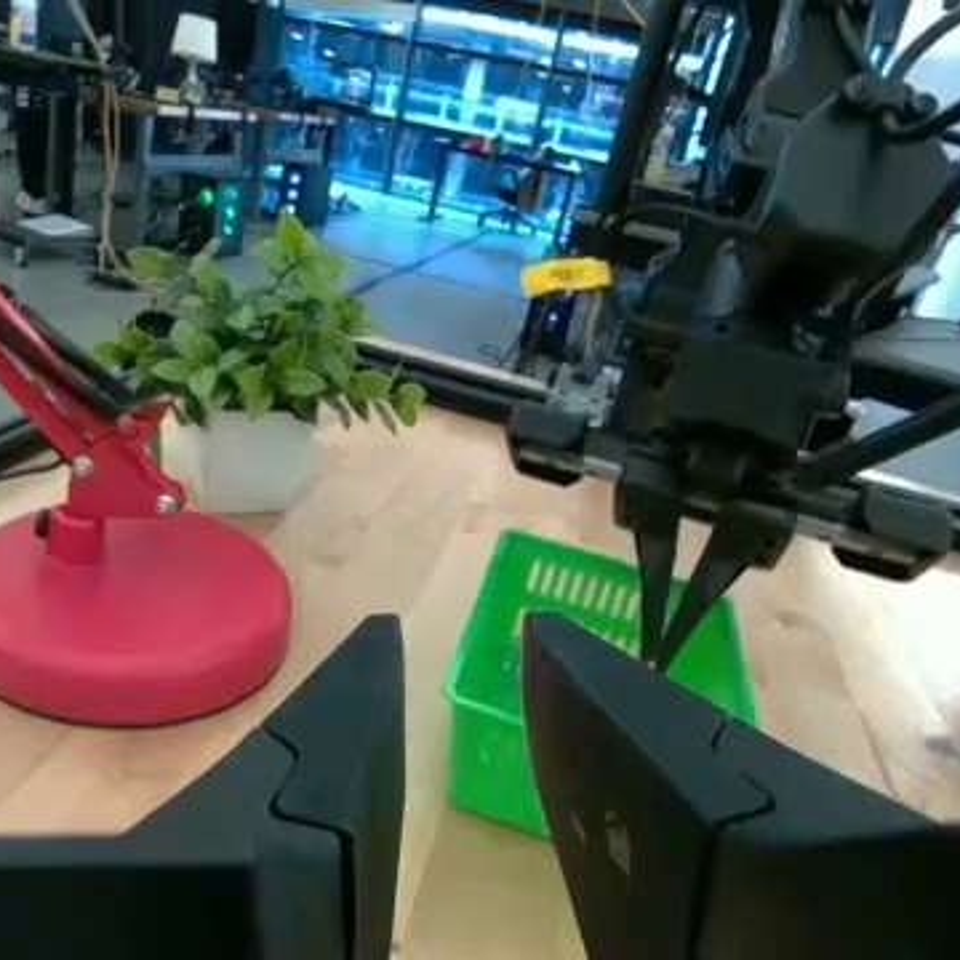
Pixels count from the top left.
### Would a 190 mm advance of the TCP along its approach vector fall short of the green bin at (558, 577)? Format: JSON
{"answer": true}

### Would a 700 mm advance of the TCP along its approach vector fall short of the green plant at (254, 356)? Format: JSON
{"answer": false}

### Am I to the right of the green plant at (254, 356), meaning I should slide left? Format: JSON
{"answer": true}

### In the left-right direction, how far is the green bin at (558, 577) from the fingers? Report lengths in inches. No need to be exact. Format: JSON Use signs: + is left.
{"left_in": -3}

